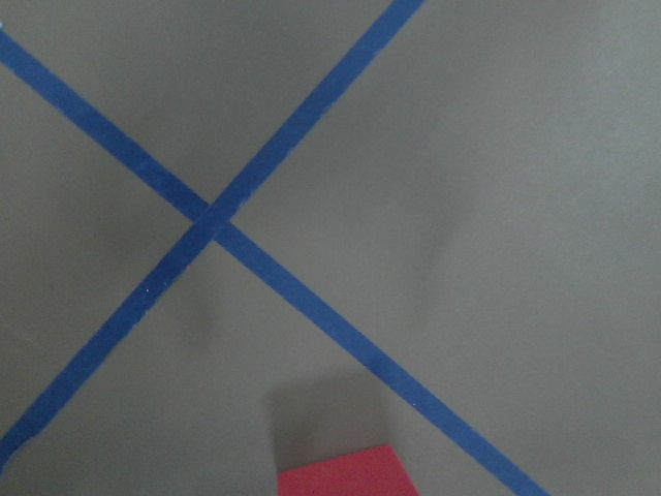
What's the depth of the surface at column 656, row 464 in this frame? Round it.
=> 9 inches.
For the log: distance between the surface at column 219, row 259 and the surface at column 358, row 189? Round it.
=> 3 inches.
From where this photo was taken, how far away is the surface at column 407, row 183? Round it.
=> 8 inches.
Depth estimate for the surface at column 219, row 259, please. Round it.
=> 8 inches.
